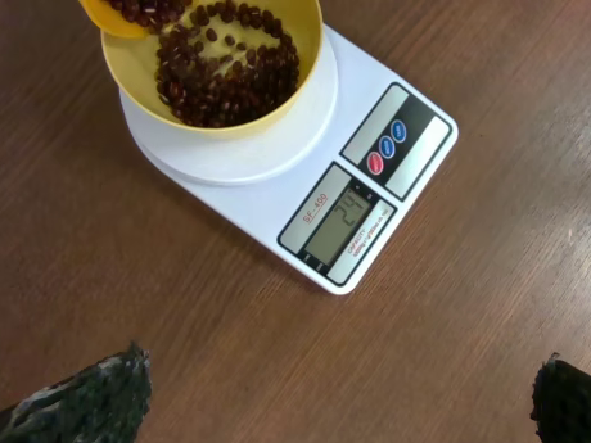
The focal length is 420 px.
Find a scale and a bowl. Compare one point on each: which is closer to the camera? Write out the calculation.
Scale: pixel (315, 184), depth: about 28.3 cm
Bowl: pixel (130, 53), depth: about 22.9 cm
Depths: 22.9 < 28.3
Closer: bowl
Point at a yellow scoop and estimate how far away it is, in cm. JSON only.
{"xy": [107, 18], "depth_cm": 21.7}
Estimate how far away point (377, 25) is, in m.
0.325
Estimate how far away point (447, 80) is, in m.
0.323
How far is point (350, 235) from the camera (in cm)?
28.5
